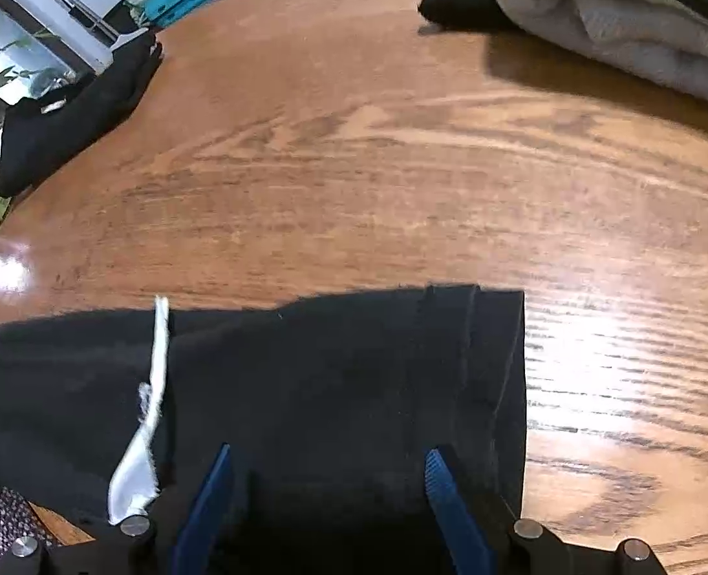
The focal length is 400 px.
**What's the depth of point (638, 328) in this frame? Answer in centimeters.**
12.4 cm

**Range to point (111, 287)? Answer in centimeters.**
24.5 cm

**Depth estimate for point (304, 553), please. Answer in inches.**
4.7 in

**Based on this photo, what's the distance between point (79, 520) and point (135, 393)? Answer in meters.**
0.088 m

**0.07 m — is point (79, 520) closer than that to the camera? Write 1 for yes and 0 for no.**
0

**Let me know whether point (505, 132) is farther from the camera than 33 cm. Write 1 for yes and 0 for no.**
0

